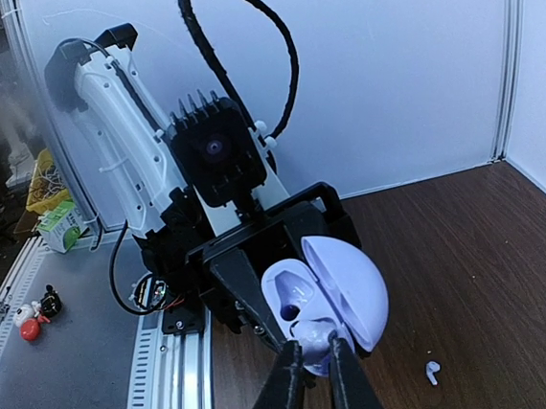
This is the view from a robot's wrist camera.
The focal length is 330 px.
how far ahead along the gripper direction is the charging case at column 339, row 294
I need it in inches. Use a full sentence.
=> The axial distance from the jaws to the charging case at column 339, row 294 is 0.7 inches.
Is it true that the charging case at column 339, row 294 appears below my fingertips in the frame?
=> No.
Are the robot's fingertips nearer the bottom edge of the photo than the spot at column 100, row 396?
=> No.
